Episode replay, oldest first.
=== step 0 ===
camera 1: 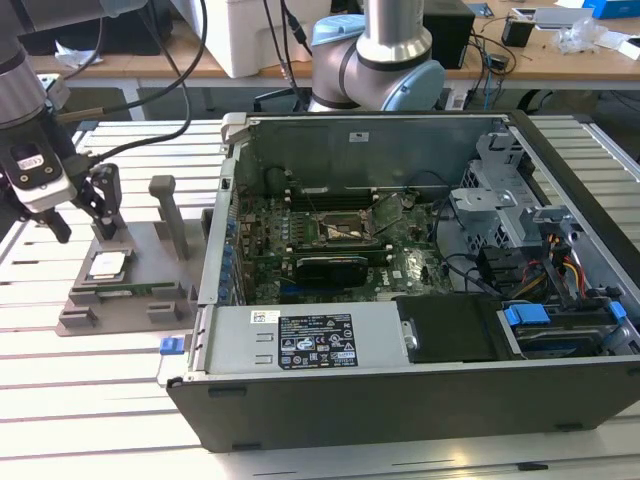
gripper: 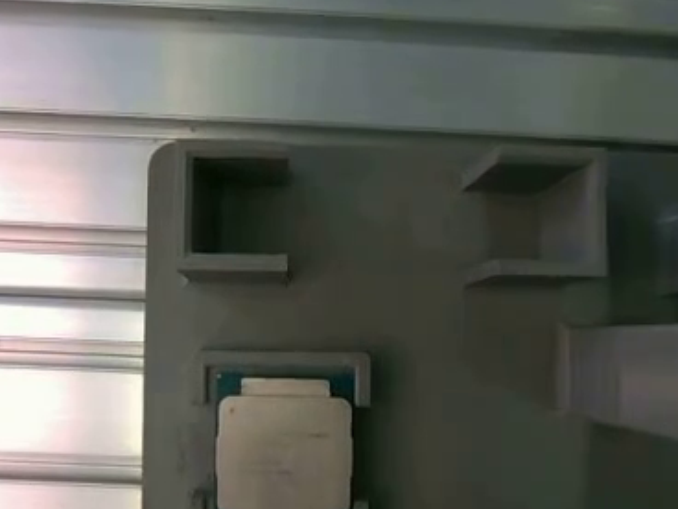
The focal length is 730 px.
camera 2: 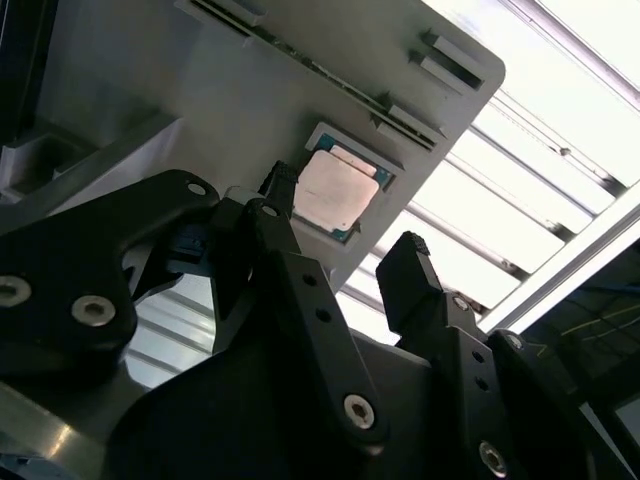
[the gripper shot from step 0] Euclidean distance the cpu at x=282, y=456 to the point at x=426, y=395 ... 5.4 cm.
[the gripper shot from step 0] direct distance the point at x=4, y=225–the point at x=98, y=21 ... 7.9 cm.
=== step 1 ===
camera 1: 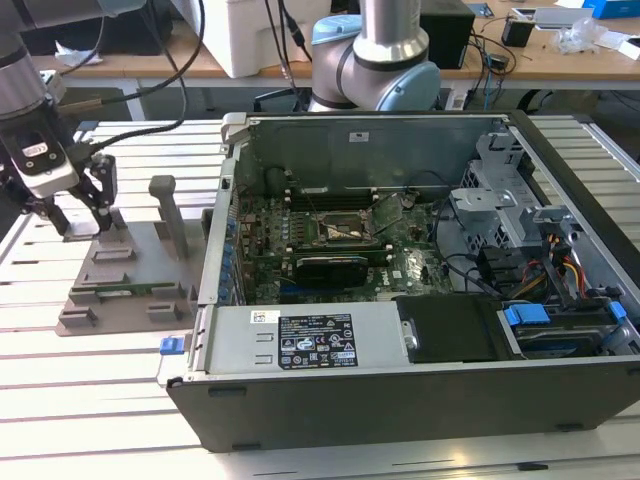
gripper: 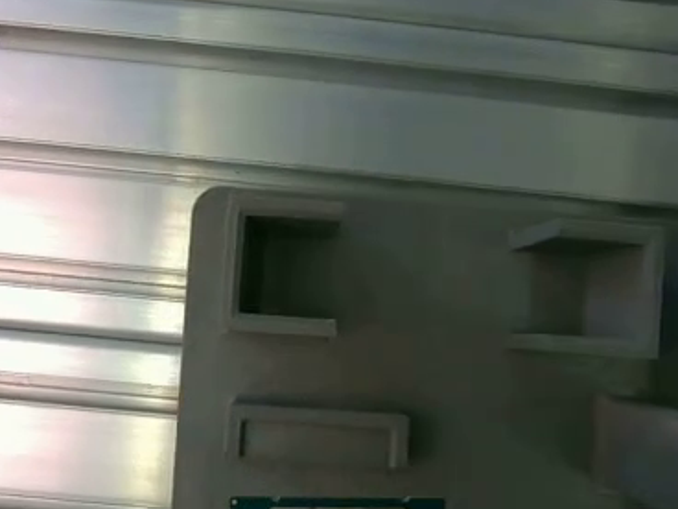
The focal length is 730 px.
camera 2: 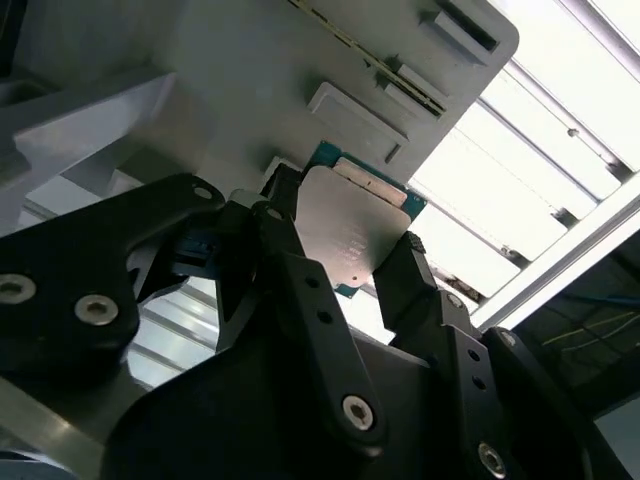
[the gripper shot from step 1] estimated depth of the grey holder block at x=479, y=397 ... 24.6 cm.
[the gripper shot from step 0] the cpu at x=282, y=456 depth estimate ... 22.6 cm.
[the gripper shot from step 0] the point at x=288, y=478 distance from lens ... 22.6 cm.
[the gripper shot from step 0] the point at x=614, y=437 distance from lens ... 25.3 cm.
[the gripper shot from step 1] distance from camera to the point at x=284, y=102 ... 25.5 cm.
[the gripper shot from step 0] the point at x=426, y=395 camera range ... 24.8 cm.
